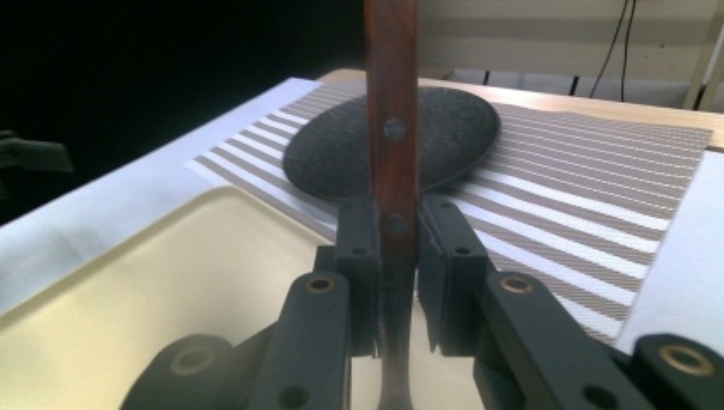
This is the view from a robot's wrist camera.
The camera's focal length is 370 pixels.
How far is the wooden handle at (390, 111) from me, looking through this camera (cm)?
About 8.6 cm from the camera.
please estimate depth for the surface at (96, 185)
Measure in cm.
Roughly 46.7 cm.
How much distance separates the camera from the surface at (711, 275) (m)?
About 0.199 m.
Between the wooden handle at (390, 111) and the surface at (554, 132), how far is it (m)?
Roughly 0.303 m in a straight line.
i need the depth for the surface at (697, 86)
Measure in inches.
Close to 44.3 in.
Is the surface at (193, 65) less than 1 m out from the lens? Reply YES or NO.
YES
